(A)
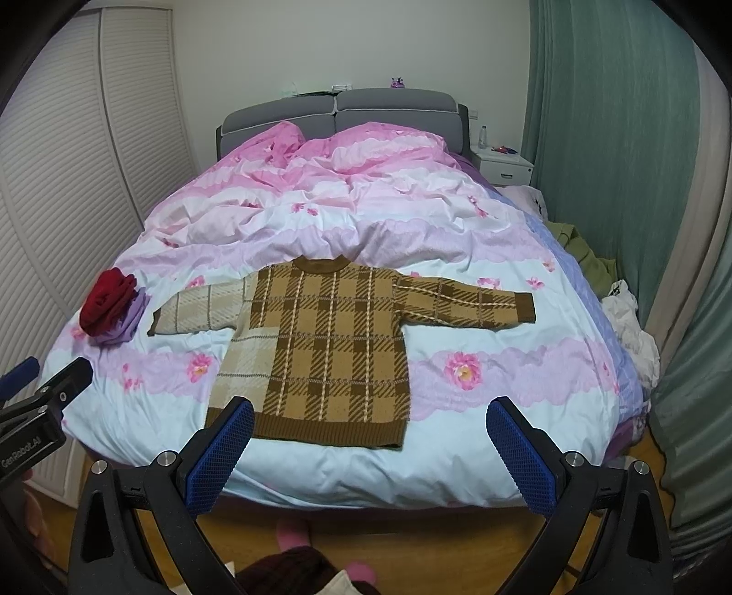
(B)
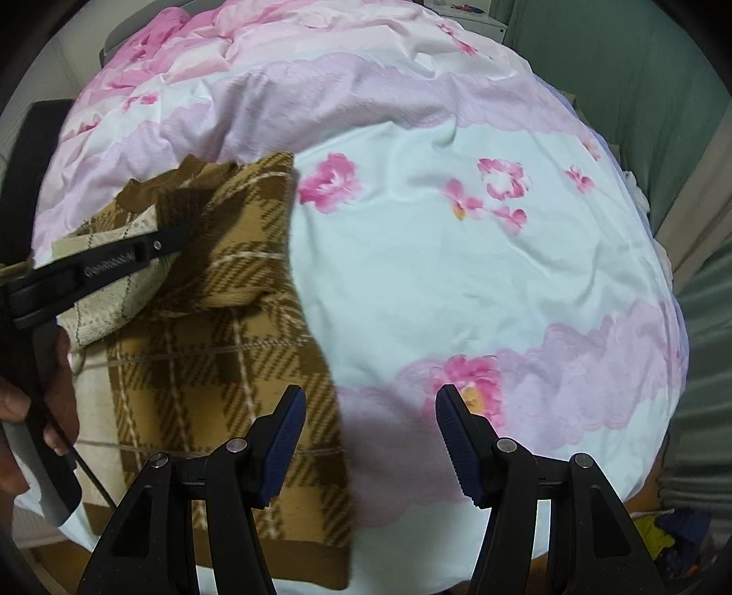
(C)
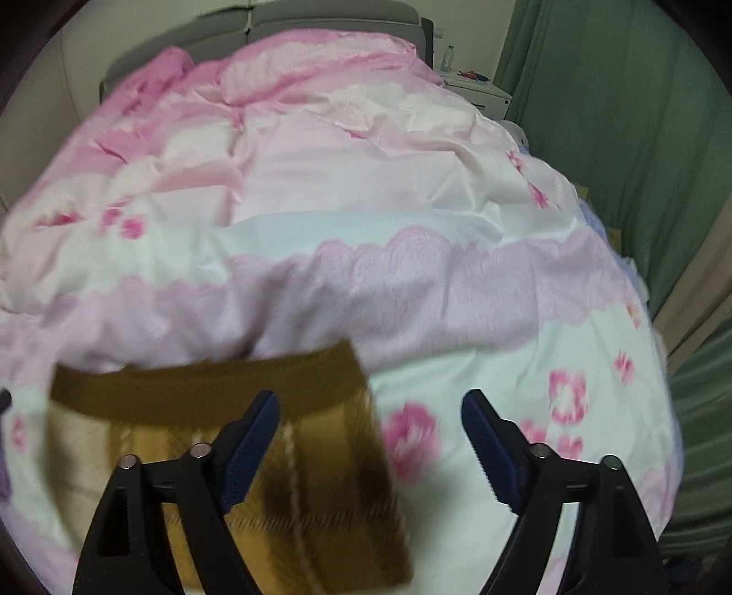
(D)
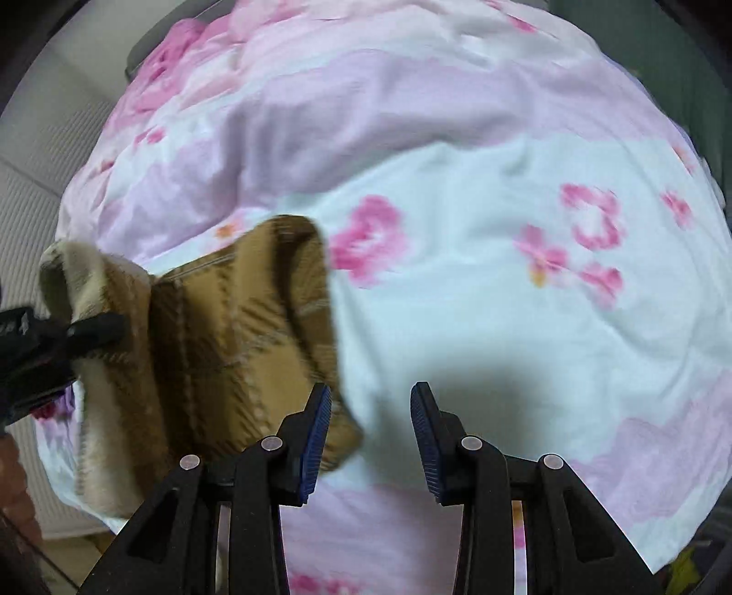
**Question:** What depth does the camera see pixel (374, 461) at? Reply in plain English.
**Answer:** Its depth is about 16.8 cm.

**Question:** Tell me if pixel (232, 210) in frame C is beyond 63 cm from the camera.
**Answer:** No

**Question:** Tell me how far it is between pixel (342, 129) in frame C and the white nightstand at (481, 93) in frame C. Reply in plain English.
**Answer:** Close to 165.4 cm.

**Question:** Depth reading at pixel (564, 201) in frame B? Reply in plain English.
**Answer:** Around 24.7 cm.

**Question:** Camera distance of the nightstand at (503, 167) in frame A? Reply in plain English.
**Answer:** Estimated at 184.4 cm.

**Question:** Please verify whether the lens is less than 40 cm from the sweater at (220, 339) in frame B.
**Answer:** Yes

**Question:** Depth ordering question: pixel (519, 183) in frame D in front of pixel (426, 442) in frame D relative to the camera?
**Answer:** No

